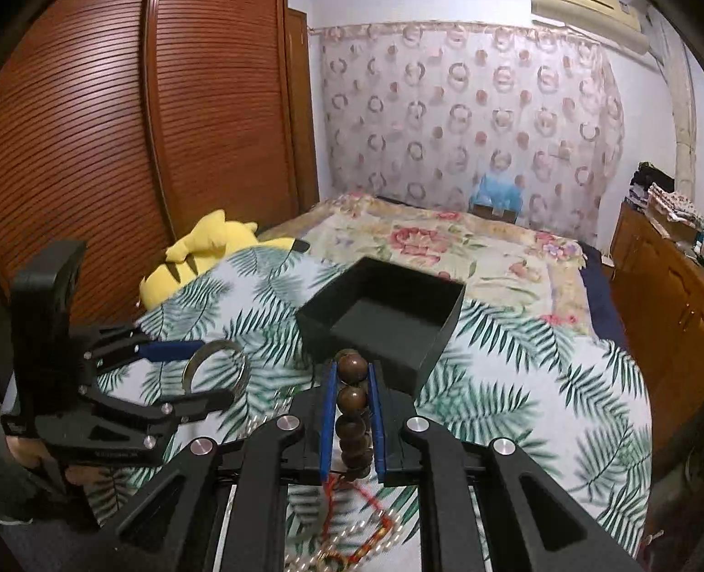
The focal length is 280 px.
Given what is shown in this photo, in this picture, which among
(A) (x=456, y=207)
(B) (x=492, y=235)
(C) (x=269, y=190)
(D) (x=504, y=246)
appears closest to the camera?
(D) (x=504, y=246)

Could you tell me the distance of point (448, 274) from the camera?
913mm

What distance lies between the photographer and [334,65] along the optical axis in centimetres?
177.1

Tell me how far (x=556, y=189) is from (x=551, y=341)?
1856 mm

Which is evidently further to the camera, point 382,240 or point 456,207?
point 456,207

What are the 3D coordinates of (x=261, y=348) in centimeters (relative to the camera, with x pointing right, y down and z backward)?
(-10.4, 7.0, -30.3)

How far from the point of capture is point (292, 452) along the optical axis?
0.069 m

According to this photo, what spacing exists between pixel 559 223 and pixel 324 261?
1937 millimetres

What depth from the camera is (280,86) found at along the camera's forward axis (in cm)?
109.1

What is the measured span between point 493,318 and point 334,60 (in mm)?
2389

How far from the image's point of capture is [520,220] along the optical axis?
174.8cm

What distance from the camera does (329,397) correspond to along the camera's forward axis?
95mm

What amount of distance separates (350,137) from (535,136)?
143.6cm

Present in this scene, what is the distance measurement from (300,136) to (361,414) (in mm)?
1517

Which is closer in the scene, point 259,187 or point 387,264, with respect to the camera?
point 387,264

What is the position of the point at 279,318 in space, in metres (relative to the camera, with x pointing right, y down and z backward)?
(-0.090, 0.041, -0.343)

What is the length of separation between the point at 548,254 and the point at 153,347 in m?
1.349

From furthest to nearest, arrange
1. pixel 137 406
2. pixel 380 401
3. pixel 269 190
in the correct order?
pixel 269 190
pixel 137 406
pixel 380 401

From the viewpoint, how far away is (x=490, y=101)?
1.448 metres

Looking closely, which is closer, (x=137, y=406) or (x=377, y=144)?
(x=137, y=406)

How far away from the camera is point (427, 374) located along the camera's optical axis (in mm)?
243

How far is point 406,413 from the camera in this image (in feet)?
0.280

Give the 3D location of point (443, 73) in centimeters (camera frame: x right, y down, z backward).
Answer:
(63.6, -150.8, -148.0)
